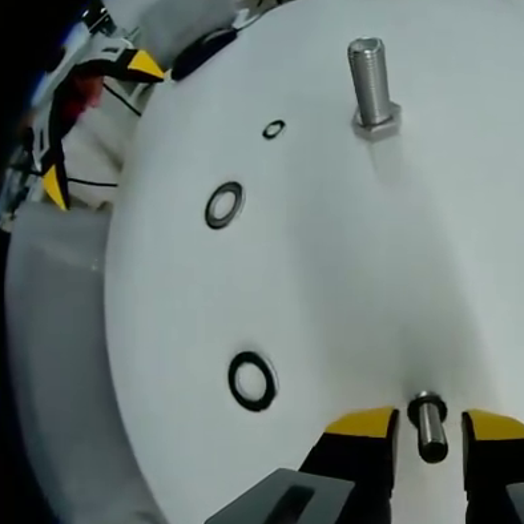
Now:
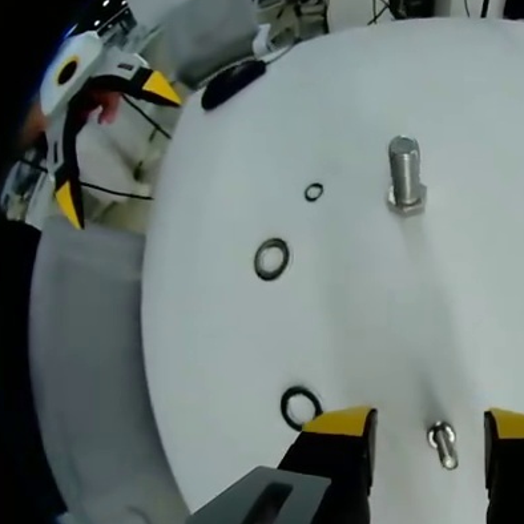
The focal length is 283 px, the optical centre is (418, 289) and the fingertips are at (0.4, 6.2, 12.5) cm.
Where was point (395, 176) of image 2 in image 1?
[359, 87]
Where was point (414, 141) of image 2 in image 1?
[379, 41]
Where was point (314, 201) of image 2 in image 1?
[274, 138]
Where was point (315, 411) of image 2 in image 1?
[267, 384]
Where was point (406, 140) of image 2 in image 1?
[369, 40]
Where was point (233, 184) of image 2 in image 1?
[194, 139]
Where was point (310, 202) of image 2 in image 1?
[269, 140]
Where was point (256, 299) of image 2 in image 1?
[205, 252]
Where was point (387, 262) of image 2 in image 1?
[354, 191]
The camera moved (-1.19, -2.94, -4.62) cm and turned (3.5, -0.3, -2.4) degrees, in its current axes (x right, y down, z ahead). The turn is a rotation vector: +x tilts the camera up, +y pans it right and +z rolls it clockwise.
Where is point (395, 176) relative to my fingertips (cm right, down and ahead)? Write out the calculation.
In image 1: (359, 87)
Lens distortion: too large to triangulate
Depth ~ 17.7 cm
Right of the camera ~ -1.5 cm
Down from the camera ~ -7.5 cm
From the fingertips = (right, down, depth) - fingertips = (-1.5, -7.5, 17.7) - (0.4, 6.2, 12.5) = (-1.9, -13.7, 5.2) cm
Is that point where the fingertips would close? no
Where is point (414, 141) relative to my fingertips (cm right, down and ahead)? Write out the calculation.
In image 1: (379, 41)
Lens distortion: too large to triangulate
Depth ~ 15.3 cm
Right of the camera ~ -0.3 cm
Down from the camera ~ -8.8 cm
From the fingertips = (right, down, depth) - fingertips = (-0.3, -8.8, 15.3) - (0.4, 6.2, 12.5) = (-0.7, -15.0, 2.8) cm
Is that point where the fingertips would close? no
